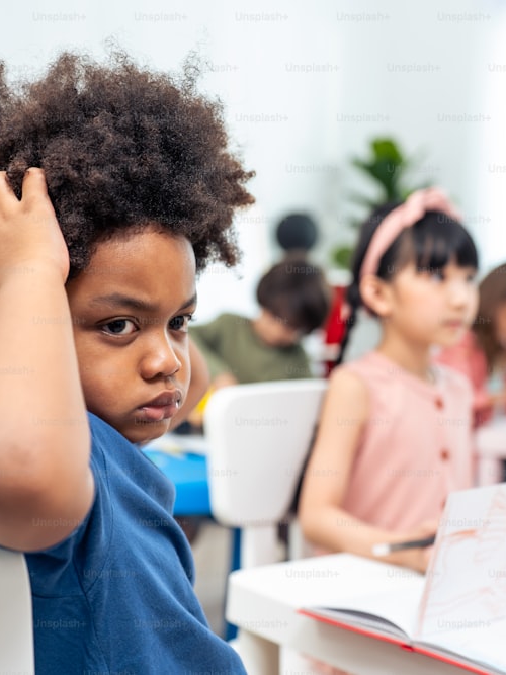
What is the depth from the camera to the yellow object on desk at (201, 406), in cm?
245.1
